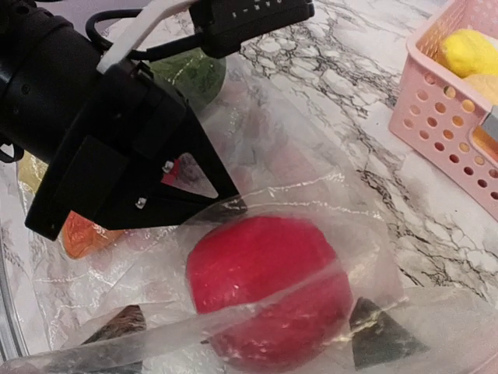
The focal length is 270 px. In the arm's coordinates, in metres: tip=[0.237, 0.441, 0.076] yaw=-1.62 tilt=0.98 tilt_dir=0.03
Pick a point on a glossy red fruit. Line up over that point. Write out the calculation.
Glossy red fruit: at (254, 257)
Spot straight below the gripper: (250, 319)
Offset right in the image ≈ 0.002 m
Offset up in the image ≈ 0.026 m
Image right, in the arm's axes = (cos(yaw), sin(yaw)) = (cos(-1.62), sin(-1.62)) = (-0.049, -0.999)
Image up, in the arm's axes = (-sin(yaw), cos(yaw)) = (0.999, -0.049)
Move = offset right · image right + offset up · image up = 0.002 · (-0.049, -0.999) + 0.026 · (0.999, -0.049) = (0.026, -0.003) m
Target = tip + move = (0.237, 0.441) + (0.026, -0.003) = (0.263, 0.438) m
Distance to move = √(0.026² + (-0.003)²) = 0.026 m
Lined up before the move (within 0.02 m)? 0.026 ≥ 0.02, so no
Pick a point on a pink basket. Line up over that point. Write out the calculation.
Pink basket: at (440, 111)
Spot straight below the gripper: (250, 319)
Offset right in the image ≈ 0.129 m
Offset up in the image ≈ 0.109 m
Image right, in the arm's axes = (cos(yaw), sin(yaw)) = (cos(-1.62), sin(-1.62)) = (-0.049, -0.999)
Image up, in the arm's axes = (-sin(yaw), cos(yaw)) = (0.999, -0.049)
Move = offset right · image right + offset up · image up = 0.129 · (-0.049, -0.999) + 0.109 · (0.999, -0.049) = (0.103, -0.134) m
Target = tip + move = (0.237, 0.441) + (0.103, -0.134) = (0.340, 0.307) m
Distance to move = √(0.103² + (-0.134)²) = 0.169 m
Lined up before the move (within 0.02 m)? 0.169 ≥ 0.02, so no
